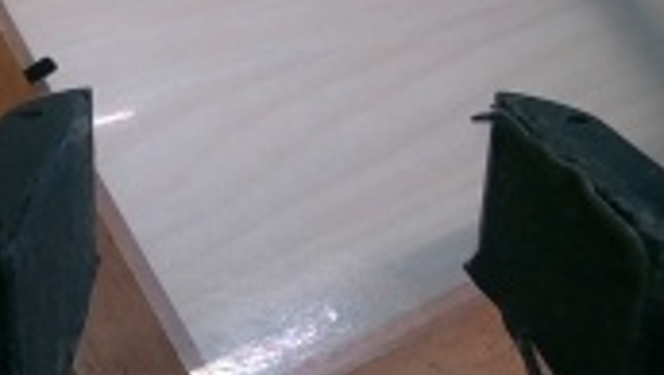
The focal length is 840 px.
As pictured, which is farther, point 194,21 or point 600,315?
point 194,21

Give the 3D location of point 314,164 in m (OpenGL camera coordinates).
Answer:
(-0.005, 0.006, -0.223)

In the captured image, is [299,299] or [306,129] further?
[306,129]

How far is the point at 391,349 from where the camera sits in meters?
0.155

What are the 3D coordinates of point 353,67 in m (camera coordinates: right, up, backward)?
(0.006, 0.035, -0.245)

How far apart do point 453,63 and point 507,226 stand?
172 millimetres

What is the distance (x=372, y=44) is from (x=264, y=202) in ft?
0.228

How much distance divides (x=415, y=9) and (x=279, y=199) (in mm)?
90

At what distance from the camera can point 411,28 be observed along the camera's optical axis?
0.264 m

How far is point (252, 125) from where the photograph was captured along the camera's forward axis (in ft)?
0.721

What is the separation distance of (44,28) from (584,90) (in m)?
0.178

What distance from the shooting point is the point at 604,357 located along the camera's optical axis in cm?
8.4

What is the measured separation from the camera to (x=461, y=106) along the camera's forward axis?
10.18 inches

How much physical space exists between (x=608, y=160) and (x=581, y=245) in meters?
0.010

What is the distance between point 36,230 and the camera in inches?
2.82

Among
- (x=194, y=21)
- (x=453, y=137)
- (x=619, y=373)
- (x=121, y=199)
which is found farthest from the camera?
(x=453, y=137)

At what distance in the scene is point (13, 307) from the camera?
2.62 inches

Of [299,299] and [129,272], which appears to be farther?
[299,299]

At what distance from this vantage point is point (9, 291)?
66 mm

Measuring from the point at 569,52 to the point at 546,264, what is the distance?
217 mm

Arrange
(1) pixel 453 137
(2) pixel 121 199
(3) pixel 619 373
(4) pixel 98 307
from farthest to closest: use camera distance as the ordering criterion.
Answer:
(1) pixel 453 137
(2) pixel 121 199
(4) pixel 98 307
(3) pixel 619 373

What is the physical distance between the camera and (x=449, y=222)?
0.237 meters

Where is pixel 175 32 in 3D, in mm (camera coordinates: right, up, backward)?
(-42, 42, -221)
